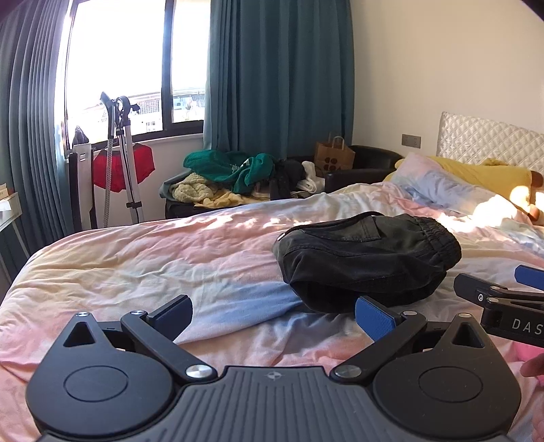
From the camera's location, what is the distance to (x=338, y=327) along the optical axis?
0.384 meters

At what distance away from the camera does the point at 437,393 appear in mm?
45

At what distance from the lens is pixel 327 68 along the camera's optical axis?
1.817 metres

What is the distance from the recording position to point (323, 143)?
1.887 m

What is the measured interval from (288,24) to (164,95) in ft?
3.724

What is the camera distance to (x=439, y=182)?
977 millimetres

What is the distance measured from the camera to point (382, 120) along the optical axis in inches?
70.27

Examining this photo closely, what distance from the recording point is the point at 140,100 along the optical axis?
1536 millimetres

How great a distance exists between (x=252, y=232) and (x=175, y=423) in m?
0.657

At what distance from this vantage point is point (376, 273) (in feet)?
1.228

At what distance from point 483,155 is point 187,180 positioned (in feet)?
5.888

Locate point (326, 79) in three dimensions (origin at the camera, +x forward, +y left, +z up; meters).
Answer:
(1.858, -0.448, 1.355)

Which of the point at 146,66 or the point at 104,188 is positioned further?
the point at 146,66

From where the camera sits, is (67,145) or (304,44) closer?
(67,145)

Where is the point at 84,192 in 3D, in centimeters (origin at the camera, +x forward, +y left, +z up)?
(94.8, 90.3, 21.0)

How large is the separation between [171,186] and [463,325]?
5.482 feet

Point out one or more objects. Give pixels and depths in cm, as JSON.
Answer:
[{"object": "folded black pants", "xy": [367, 258], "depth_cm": 39.8}, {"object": "pillows", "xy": [452, 187], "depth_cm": 91.9}, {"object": "bed", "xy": [136, 265], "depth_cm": 53.4}]

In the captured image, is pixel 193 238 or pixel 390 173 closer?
pixel 193 238
